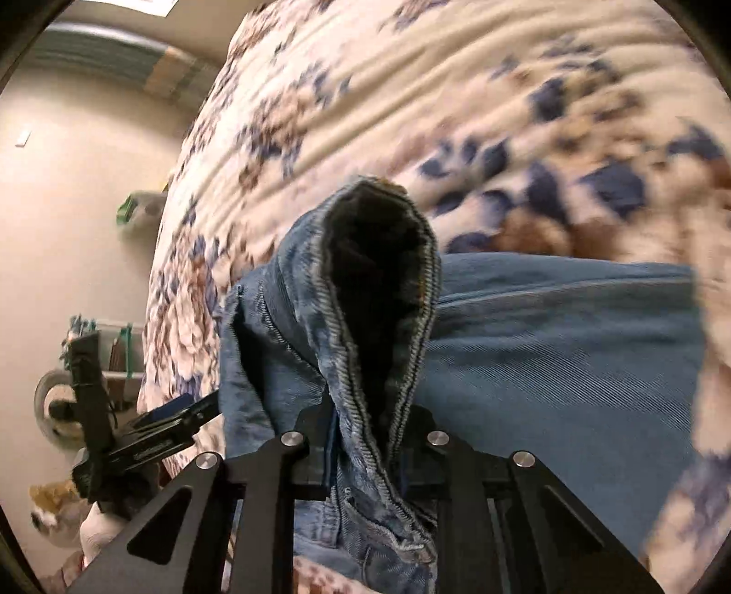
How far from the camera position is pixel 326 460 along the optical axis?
2.78 inches

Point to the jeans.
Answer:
[550, 357]

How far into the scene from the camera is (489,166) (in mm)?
151

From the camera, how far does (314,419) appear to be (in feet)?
0.286

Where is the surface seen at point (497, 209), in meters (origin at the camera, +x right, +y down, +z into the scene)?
(0.077, -0.052, 0.147)

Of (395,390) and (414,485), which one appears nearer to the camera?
(414,485)

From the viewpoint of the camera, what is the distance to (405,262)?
0.095 metres

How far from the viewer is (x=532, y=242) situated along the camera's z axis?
0.433ft

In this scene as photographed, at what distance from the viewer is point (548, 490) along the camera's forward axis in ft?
0.159

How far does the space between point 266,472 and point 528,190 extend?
178mm

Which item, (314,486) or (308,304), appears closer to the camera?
(314,486)

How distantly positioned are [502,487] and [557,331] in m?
0.092

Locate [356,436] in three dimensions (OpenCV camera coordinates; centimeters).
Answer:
(-0.3, 4.2, 7.7)

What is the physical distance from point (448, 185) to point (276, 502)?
7.20 inches

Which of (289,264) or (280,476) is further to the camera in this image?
(289,264)

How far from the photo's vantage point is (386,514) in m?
0.081

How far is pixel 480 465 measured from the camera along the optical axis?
6.5cm

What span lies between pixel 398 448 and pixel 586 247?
5.24 inches
